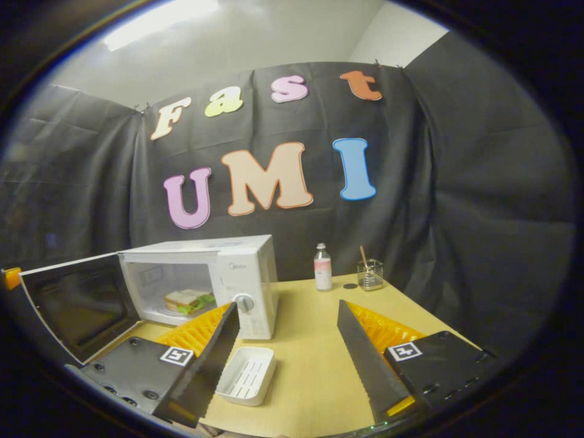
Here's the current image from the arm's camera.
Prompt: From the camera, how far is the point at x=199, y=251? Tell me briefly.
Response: Looks like 36.7 cm.

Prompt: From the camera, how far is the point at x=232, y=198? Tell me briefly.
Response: Looks like 79.8 cm.

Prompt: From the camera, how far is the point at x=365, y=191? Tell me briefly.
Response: Looks like 76.1 cm.

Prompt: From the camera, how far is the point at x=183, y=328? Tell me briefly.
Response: Looks like 8.9 cm.

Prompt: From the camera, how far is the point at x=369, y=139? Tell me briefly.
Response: Looks like 75.4 cm.

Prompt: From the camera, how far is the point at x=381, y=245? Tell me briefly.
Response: Looks like 77.0 cm.

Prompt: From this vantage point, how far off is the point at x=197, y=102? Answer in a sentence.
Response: That's 84.7 cm.

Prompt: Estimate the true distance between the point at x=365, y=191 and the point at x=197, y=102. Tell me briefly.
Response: About 107.7 cm apart.

